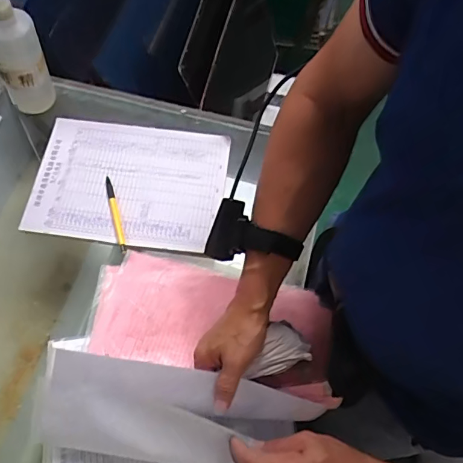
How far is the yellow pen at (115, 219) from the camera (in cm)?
64.8
